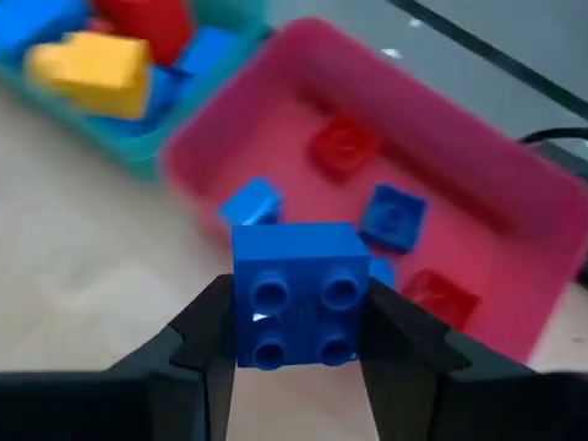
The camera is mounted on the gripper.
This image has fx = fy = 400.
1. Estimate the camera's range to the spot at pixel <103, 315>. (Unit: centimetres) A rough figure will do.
21 centimetres
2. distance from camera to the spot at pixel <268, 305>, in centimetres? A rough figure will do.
9 centimetres
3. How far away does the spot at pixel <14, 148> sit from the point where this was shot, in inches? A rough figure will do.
9 inches
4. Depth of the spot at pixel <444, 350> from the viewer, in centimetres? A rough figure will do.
7 centimetres
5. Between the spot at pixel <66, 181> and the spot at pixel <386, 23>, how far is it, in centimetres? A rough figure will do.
145 centimetres
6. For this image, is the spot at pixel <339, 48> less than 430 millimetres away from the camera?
Yes
